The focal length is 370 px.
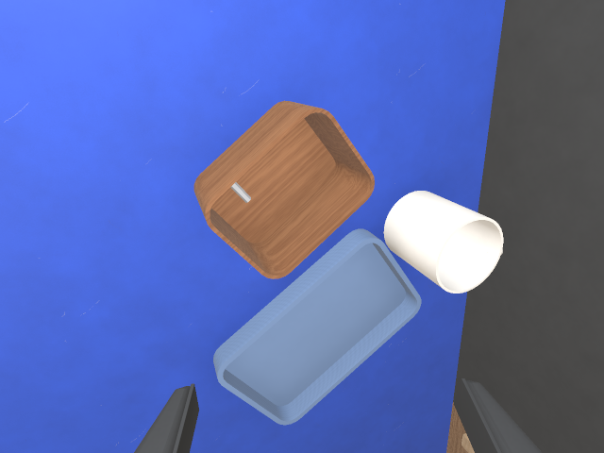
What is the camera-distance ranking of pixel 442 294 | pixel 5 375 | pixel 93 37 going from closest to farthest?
pixel 93 37, pixel 5 375, pixel 442 294

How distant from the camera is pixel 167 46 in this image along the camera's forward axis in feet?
1.022

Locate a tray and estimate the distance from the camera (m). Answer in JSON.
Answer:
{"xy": [318, 329], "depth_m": 0.484}

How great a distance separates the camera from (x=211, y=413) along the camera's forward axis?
1.554 ft

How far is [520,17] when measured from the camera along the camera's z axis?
2.212 feet

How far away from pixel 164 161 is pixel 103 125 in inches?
2.21

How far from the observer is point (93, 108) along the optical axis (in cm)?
30.8

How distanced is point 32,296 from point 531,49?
82.5 centimetres

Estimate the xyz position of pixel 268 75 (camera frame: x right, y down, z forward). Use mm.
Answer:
(-31, -140, 349)

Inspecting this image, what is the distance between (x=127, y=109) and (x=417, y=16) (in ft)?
0.971

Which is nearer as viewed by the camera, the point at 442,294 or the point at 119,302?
the point at 119,302

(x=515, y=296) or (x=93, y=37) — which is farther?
(x=515, y=296)

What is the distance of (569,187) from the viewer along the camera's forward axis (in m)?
0.657

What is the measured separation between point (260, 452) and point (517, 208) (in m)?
0.659

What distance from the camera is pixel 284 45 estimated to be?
345 mm

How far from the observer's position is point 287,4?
1.092 ft

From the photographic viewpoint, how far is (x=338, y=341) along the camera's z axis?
504 millimetres

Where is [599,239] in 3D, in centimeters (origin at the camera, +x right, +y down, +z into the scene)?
(50.0, 2.1, 62.9)

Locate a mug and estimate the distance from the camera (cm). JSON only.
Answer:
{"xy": [428, 233], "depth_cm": 39.7}

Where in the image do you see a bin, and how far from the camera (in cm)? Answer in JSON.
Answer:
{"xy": [284, 187], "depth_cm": 39.3}
